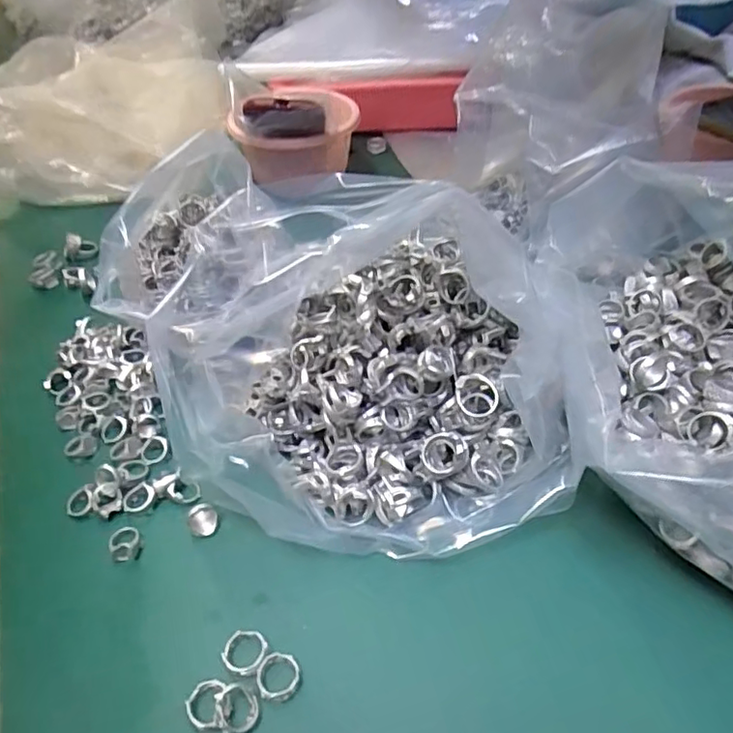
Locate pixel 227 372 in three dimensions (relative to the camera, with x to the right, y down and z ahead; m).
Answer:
(-0.108, 0.005, 0.472)

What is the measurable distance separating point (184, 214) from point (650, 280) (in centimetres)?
38.0

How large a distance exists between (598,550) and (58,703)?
1.082 ft

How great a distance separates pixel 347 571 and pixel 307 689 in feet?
0.23

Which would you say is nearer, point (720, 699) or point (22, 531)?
point (720, 699)

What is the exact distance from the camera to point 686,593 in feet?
1.21

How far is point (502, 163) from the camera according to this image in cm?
62.3

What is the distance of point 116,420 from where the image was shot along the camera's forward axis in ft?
1.54

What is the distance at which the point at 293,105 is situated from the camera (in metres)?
0.58

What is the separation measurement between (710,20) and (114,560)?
801 millimetres

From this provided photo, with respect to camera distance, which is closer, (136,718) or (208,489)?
(136,718)

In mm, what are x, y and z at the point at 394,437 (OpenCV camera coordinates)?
(19, 48, 408)

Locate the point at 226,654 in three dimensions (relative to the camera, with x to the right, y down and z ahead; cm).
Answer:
(-7.9, 16.4, 34.4)

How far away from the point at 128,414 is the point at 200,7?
78.0 centimetres

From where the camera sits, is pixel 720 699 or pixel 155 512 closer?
pixel 720 699

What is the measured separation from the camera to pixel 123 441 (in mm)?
459

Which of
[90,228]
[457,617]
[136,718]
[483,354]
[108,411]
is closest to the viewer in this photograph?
[136,718]

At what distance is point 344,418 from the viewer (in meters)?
0.41

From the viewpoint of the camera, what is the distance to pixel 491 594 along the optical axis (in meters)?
0.38

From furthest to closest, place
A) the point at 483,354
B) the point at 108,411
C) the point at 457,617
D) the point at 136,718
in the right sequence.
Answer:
1. the point at 108,411
2. the point at 483,354
3. the point at 457,617
4. the point at 136,718

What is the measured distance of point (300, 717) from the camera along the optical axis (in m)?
0.34

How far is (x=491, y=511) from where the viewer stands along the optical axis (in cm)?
39.5

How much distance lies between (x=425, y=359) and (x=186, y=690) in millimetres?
237
